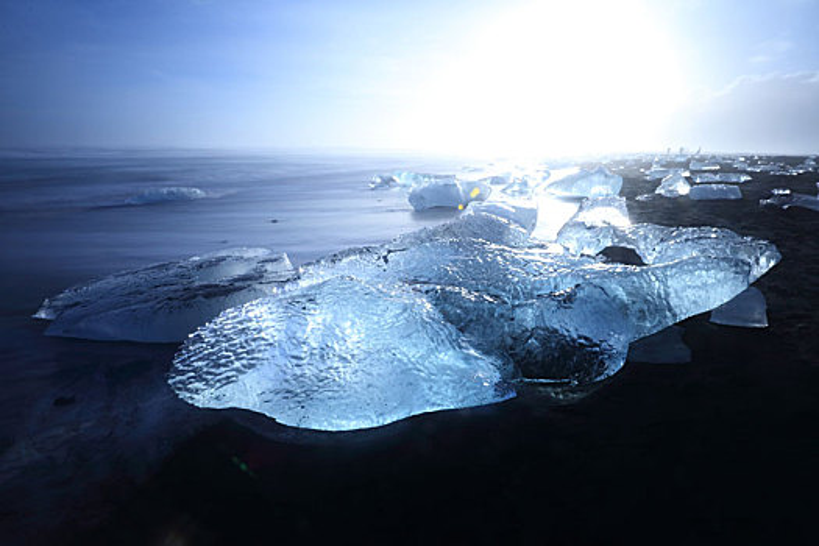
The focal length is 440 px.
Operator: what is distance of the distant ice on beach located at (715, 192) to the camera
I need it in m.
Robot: ~4.02 meters
